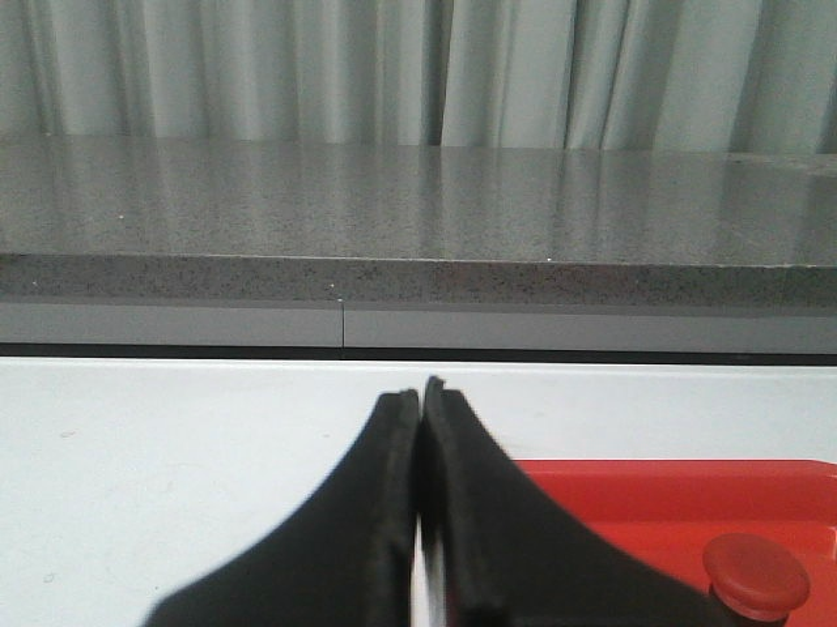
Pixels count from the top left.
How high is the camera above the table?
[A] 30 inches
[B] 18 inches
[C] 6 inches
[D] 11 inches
D
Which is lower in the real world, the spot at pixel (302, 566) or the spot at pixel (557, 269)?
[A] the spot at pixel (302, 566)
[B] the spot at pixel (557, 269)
B
